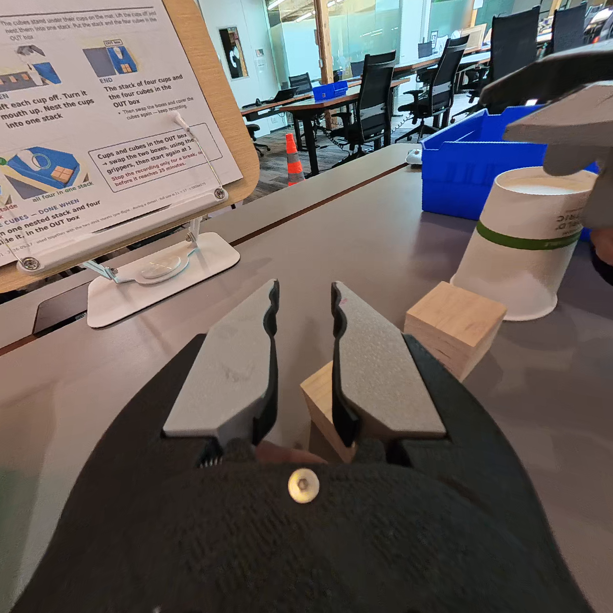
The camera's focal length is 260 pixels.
For the spot at [148, 368] versus the spot at [60, 469], closer to the camera is the spot at [60, 469].
In this image, the depth of the spot at [325, 395] is roughly 15.9 centimetres.
Looking through the camera, the spot at [609, 32] is about 391.7 centimetres away.
From where the picture was taken, the spot at [450, 175] is about 36.1 centimetres away.
